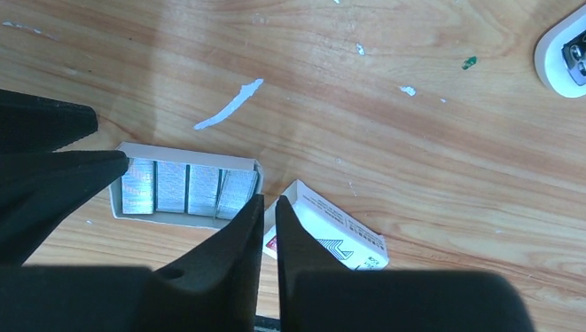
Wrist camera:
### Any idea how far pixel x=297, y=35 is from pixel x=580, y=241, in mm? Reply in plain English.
~179 millimetres

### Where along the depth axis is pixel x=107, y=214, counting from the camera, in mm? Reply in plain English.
Maybe 170 millimetres.

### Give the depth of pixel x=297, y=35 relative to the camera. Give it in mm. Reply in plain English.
Estimated at 139 millimetres.

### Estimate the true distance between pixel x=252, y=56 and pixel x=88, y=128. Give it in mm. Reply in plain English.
Approximately 68 millimetres.

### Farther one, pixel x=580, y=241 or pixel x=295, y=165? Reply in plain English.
Pixel x=580, y=241 is further.

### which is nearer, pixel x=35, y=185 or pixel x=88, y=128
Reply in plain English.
Pixel x=35, y=185 is closer to the camera.

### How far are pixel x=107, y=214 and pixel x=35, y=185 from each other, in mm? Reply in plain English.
Around 71 millimetres, point to point.

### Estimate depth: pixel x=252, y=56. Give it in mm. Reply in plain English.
Its depth is about 141 millimetres.

